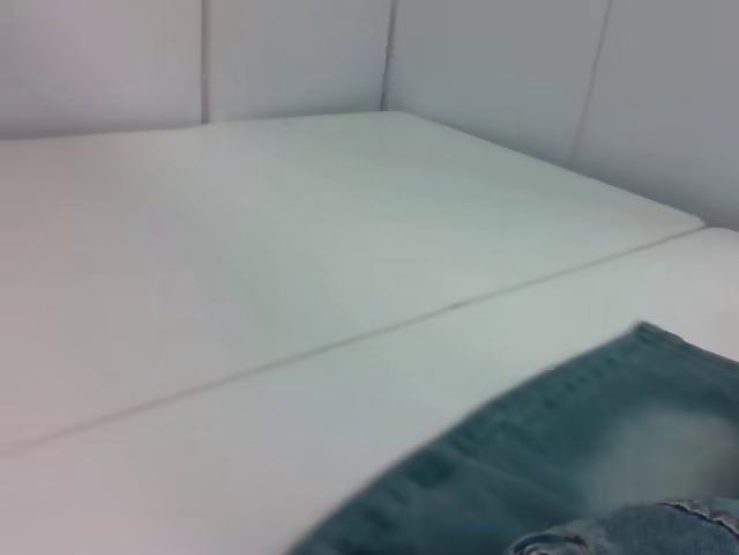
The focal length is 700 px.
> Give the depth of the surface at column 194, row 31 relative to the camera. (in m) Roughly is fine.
0.99 metres
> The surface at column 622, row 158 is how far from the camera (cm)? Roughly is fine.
103 centimetres
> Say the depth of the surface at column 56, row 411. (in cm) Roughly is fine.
42 centimetres
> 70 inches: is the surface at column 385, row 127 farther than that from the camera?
Nope
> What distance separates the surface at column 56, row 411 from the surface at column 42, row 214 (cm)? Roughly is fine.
32 centimetres
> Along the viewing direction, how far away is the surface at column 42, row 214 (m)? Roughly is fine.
0.69 metres
